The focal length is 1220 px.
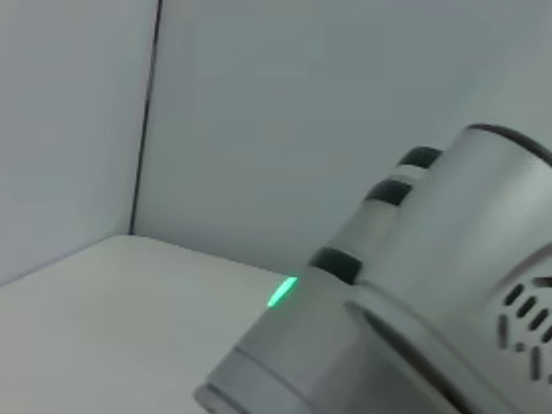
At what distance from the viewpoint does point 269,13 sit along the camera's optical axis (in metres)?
0.92

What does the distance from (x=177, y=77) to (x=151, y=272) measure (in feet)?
0.52

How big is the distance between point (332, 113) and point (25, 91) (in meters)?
0.24

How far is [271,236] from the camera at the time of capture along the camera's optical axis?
0.95 metres

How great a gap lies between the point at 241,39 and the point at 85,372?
1.064ft

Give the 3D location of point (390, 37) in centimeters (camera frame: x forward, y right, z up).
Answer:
(89.9, 8.4, 12.4)

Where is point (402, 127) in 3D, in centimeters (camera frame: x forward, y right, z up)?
(91.0, 9.4, 5.9)

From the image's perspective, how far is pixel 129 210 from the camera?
0.98 m

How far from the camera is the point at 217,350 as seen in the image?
2.530 feet

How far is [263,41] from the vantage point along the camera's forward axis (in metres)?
0.92

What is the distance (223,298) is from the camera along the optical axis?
0.87 meters

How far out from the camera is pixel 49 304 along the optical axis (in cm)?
79.9

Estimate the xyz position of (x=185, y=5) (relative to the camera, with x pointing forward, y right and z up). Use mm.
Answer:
(933, -68, 152)

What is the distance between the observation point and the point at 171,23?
93.9cm

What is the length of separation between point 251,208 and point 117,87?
141 millimetres

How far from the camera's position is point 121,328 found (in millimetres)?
782

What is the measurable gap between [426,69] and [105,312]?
0.966 ft

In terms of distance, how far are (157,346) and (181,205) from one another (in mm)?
226
